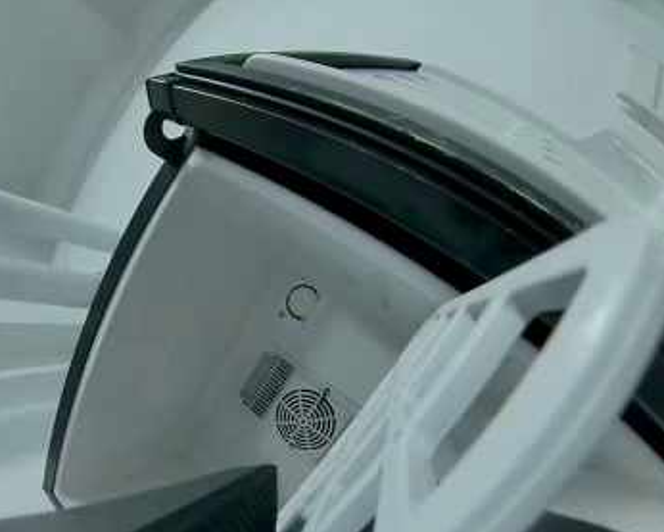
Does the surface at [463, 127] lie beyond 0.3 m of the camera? No.
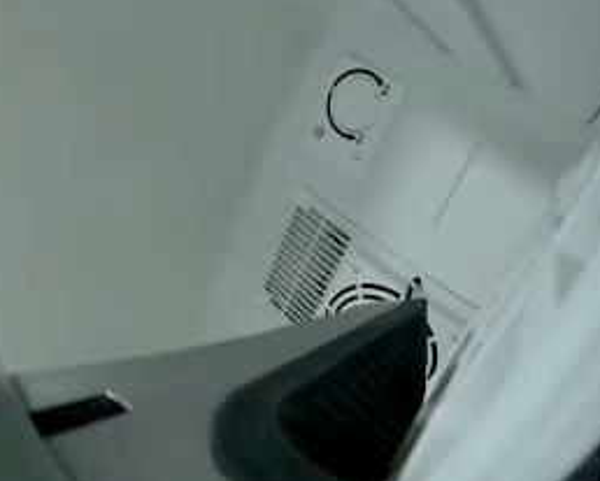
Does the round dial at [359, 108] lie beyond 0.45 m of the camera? No.
